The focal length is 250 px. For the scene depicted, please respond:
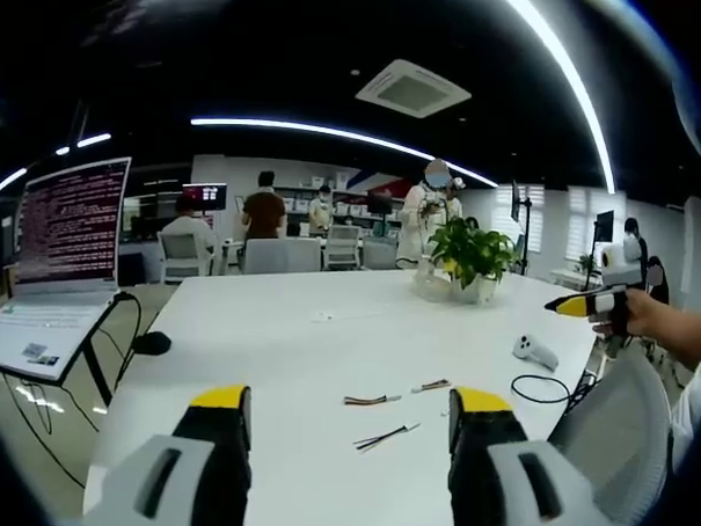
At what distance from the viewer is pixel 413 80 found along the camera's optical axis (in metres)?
1.934

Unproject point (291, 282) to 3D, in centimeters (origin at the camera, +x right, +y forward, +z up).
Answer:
(-25.9, 104.7, -8.2)

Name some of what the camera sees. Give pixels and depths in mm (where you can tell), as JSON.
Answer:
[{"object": "controller", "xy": [535, 350], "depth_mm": 420}, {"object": "white counter", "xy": [290, 336], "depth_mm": 540}, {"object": "plant", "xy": [471, 253], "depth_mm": 816}, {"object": "black cord", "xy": [543, 387]}]

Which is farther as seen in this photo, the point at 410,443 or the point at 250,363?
the point at 250,363

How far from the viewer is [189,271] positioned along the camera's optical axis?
1958mm

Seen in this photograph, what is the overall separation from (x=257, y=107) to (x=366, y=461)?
3968mm

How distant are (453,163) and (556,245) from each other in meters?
2.956

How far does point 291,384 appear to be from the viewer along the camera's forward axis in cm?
36.6

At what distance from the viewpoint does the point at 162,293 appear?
64.95 inches

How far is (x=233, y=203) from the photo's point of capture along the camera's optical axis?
4807 mm

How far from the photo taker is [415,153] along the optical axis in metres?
4.481

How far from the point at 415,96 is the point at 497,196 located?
3982 millimetres

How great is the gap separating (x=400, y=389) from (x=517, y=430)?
0.345 meters

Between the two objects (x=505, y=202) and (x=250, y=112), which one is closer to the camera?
(x=250, y=112)

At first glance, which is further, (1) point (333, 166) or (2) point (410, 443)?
(1) point (333, 166)

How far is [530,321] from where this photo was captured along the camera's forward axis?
0.672 m

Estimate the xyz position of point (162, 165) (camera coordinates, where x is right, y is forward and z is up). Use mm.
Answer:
(-4018, 3767, 2160)

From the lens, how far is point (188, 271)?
195.4 centimetres
